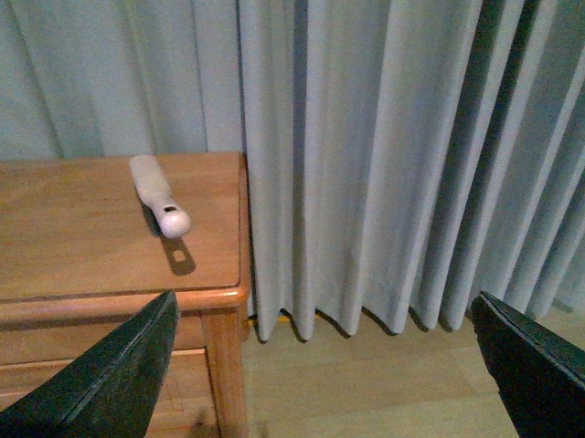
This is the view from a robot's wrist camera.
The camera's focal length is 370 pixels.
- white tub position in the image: not in this picture
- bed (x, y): no bed in this image
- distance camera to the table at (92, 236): 45.2 cm
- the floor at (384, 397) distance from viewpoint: 85.5 cm
